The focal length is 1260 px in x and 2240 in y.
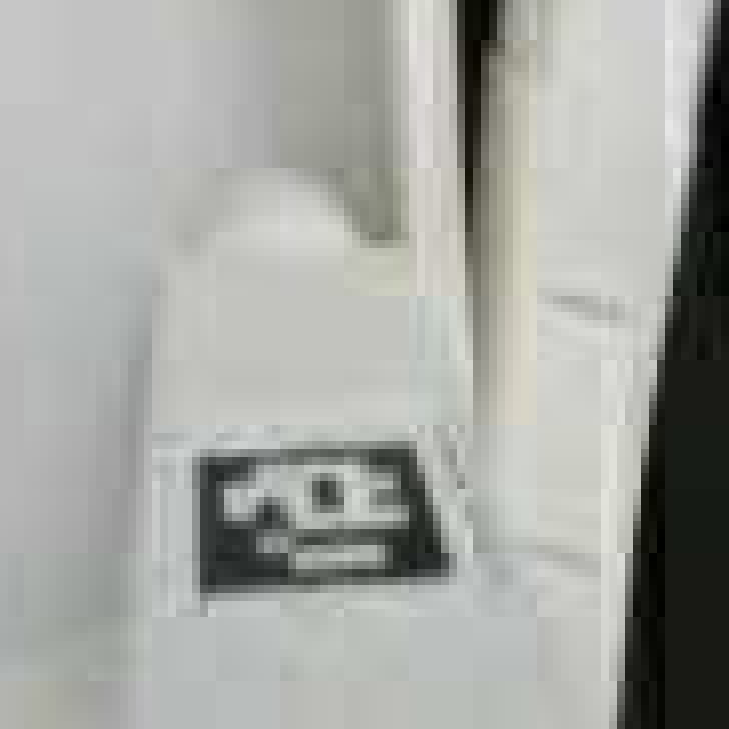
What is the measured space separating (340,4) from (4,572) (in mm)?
71

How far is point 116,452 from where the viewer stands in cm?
19.2

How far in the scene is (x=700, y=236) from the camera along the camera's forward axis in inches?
7.90

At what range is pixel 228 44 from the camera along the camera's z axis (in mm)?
185

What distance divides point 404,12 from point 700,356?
0.067 metres

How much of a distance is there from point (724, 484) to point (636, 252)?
4.6 cm

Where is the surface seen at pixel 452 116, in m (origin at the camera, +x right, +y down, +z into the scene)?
(0.011, -0.018, 0.164)

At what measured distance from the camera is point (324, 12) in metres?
0.186

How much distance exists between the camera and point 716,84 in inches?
7.80

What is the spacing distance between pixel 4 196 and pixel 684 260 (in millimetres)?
104

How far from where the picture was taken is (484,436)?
0.570ft

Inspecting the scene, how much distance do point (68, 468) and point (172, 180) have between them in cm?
3.0

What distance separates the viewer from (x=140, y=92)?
185 mm

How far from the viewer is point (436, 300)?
0.167m

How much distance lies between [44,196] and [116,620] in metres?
0.038

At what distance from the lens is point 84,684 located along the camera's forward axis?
7.13 inches

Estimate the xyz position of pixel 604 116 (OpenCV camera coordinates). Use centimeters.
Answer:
(3.1, -1.8, 16.8)

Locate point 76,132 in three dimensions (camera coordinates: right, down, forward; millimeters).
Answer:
(-42, -19, 185)
